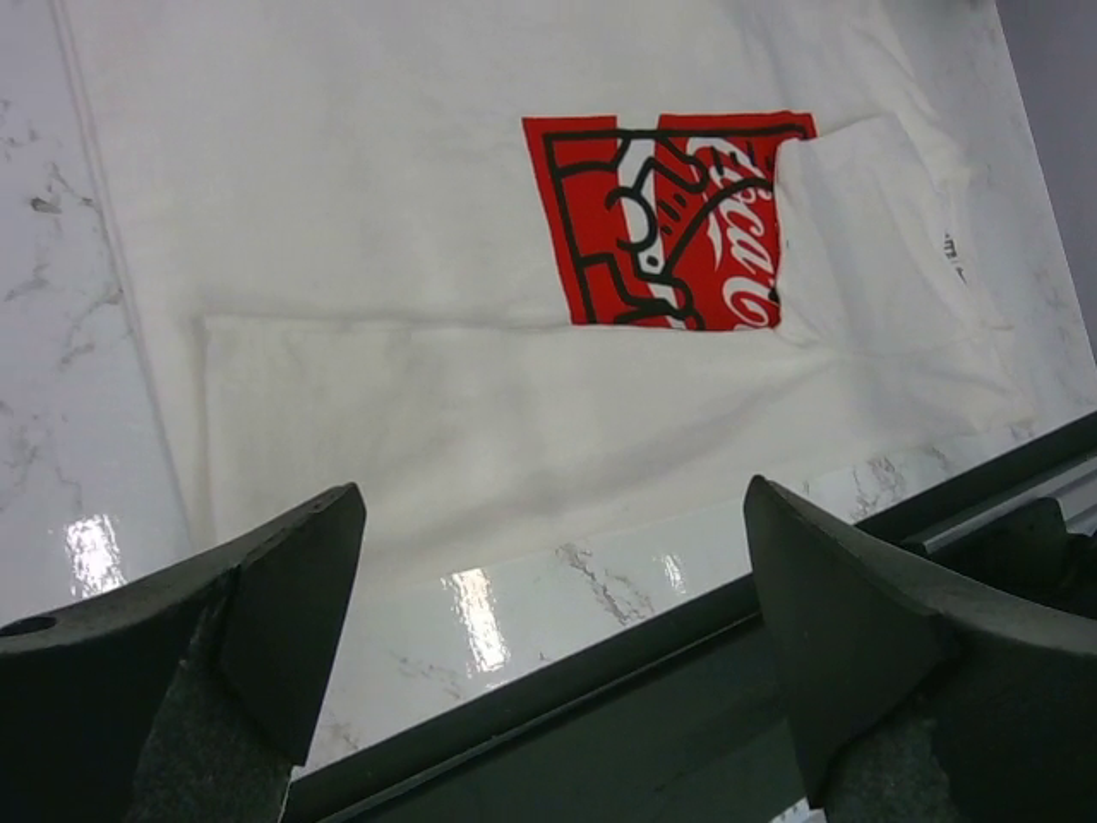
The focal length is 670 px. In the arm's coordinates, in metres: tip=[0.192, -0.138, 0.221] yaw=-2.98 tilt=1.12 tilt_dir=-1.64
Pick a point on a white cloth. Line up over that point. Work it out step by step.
White cloth: at (492, 444)
Spot straight below the gripper: (374, 523)
Offset right in the picture ≈ 0.062 m
Offset up in the picture ≈ 0.043 m
Picture right, in the arm's axes = (cos(yaw), sin(yaw)) = (cos(-2.98), sin(-2.98)) = (-0.987, -0.161)
Picture up, in the arm's axes = (-sin(yaw), cos(yaw)) = (0.161, -0.987)
Move = offset right · picture right + offset up · picture up = 0.062 · (-0.987, -0.161) + 0.043 · (0.161, -0.987) = (-0.054, -0.052) m
Goal = tip + move = (0.192, -0.138) + (-0.054, -0.052) = (0.138, -0.190) m
Length of the move = √((-0.054)² + (-0.052)²) = 0.075 m
Already lined up (within 0.02 m)? 0.075 ≥ 0.02, so no
